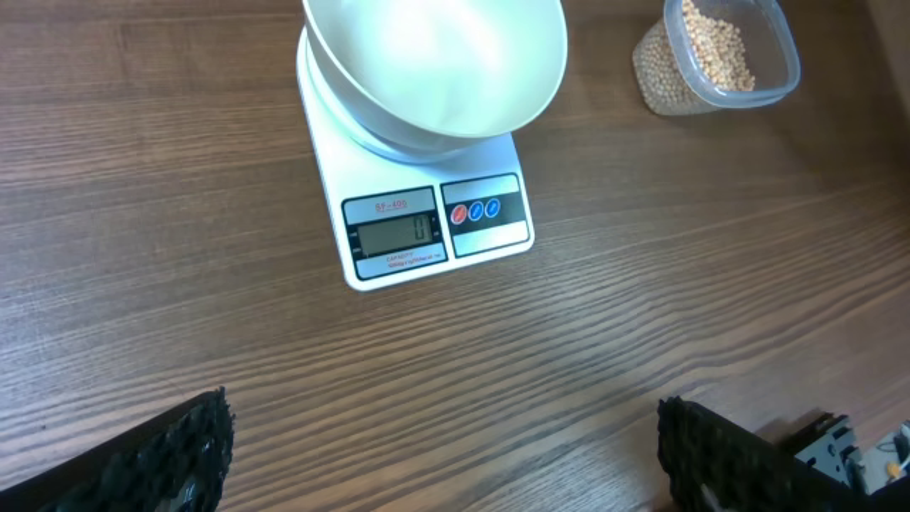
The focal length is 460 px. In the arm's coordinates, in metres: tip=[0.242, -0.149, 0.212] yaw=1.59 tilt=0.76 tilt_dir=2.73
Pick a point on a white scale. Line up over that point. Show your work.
White scale: pixel (431, 218)
Where the gripper would land: (326, 377)
Offset right in the image ≈ 0.063 m
Offset up in the image ≈ 0.111 m
Image right, in the arm's axes = (cos(yaw), sin(yaw)) = (cos(1.59), sin(1.59)) = (-0.019, 1.000)
Image up, in the arm's axes = (-sin(yaw), cos(yaw)) = (-1.000, -0.019)
Move = offset right × image right + offset up × image up = 0.063 × (-0.019, 1.000) + 0.111 × (-1.000, -0.019) = (-0.112, 0.061) m
Goal = tip + move = (0.242, -0.149) + (-0.112, 0.061) = (0.130, -0.088) m
Length of the move = √((-0.112)² + 0.061²) = 0.128 m
Lined up already (within 0.02 m)? 0.128 ≥ 0.02, so no
